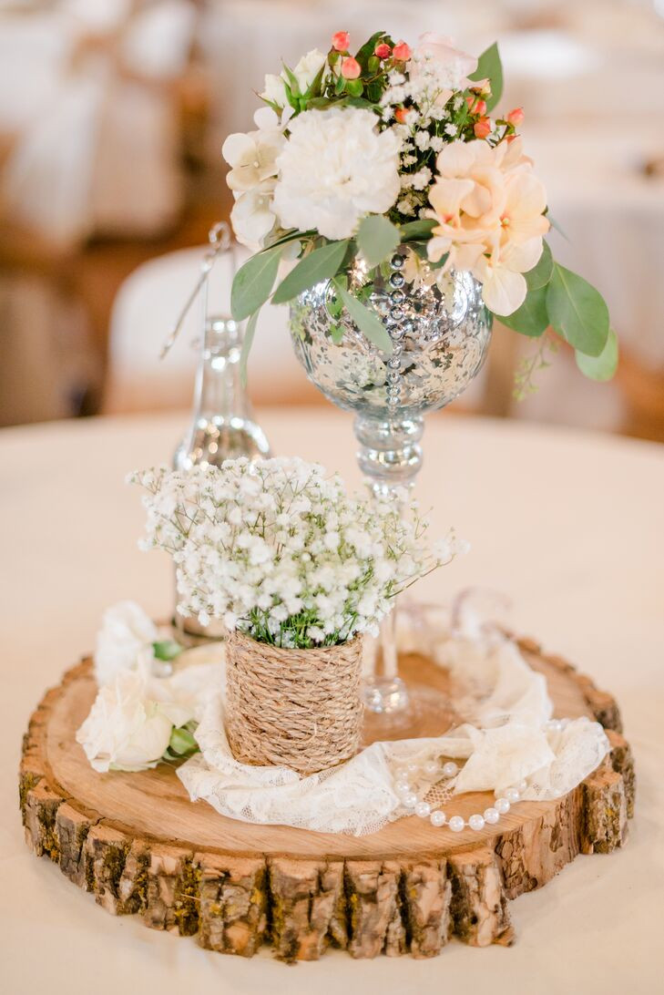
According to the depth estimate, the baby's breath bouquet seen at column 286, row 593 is 846 mm from the camera.
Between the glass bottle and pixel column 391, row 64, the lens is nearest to pixel column 391, row 64.
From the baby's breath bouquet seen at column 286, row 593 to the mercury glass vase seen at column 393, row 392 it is 163 mm.
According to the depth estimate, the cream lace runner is 906 mm from the camera.
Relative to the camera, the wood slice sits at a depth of 857 mm.
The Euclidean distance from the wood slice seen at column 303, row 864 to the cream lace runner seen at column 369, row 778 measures 70 mm.
